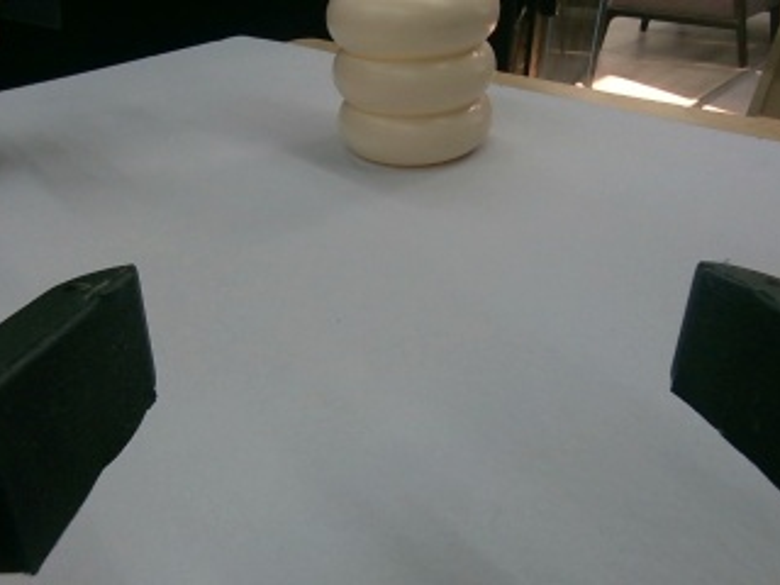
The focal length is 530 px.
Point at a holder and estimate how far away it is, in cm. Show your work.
Location: (415, 79)
Edge pixels: (335, 82), (488, 82)
Size in the image = 488 - 335 = 153 px
Physical size ≈ 9.3 cm
Distance from the camera = focal length * physical size / size in the image = 530 * 9.3 / 153 = 32.2 cm
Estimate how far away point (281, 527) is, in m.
0.15
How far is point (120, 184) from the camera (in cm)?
35.2
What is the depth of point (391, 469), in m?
0.17
